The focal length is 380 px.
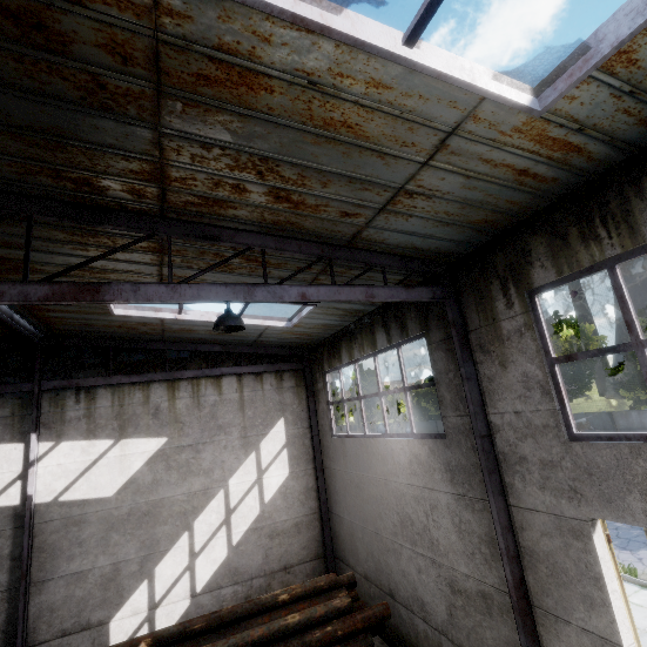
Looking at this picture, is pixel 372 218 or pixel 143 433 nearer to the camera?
pixel 372 218

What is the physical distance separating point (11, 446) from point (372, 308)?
10116 millimetres

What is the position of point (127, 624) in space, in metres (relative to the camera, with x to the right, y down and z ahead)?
(-5.06, 7.75, 10.07)

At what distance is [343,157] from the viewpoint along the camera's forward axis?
159 inches

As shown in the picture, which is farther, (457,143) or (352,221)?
(352,221)

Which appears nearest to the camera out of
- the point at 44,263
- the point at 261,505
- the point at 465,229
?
the point at 465,229

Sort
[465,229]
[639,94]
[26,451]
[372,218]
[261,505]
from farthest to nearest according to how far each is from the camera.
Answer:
[261,505] → [26,451] → [465,229] → [372,218] → [639,94]

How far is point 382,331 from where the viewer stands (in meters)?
9.06

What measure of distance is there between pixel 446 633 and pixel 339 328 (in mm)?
7122

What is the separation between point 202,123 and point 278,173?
0.98 metres

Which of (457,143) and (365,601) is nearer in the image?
(457,143)

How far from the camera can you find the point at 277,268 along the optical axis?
680cm

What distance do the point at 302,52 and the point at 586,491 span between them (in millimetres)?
5787

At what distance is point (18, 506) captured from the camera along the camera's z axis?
9.85m

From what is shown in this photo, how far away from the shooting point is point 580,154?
407 cm

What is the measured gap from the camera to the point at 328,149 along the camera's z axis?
390 centimetres

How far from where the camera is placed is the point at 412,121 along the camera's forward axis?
11.7 feet

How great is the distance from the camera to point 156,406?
11.6 m

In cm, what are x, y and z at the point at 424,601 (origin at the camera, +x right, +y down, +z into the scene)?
(209, 573, 794)

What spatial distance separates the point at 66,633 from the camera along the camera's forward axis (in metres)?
9.61

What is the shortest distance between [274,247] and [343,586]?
810 cm

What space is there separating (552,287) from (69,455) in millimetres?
12139

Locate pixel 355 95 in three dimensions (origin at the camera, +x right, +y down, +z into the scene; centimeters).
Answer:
(28, -203, 326)
